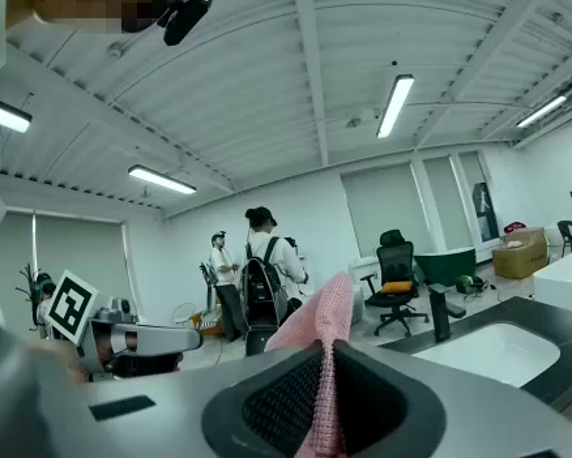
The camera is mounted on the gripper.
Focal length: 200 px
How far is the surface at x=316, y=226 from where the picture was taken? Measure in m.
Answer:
3.618 m
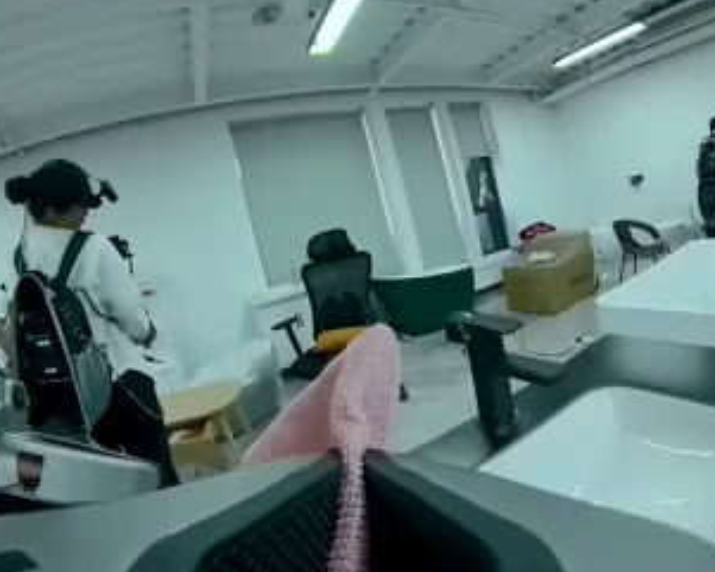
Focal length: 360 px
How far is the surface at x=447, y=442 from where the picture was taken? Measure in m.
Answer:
0.525 m
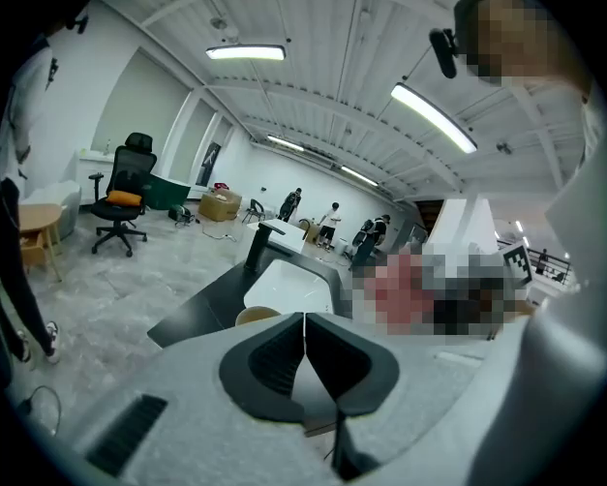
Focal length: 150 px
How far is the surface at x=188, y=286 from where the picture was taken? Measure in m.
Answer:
1.141 m
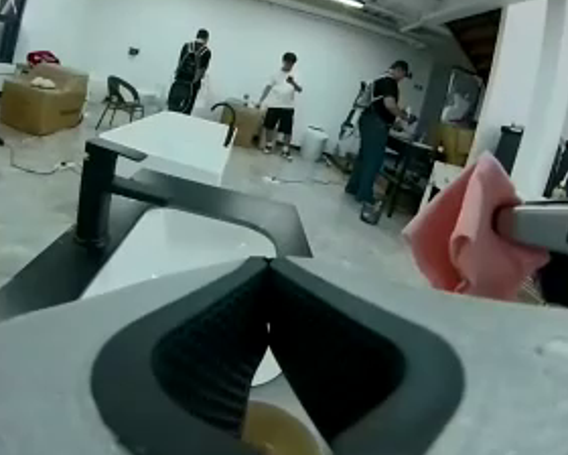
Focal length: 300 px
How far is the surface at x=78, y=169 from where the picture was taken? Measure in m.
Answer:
2.194 m
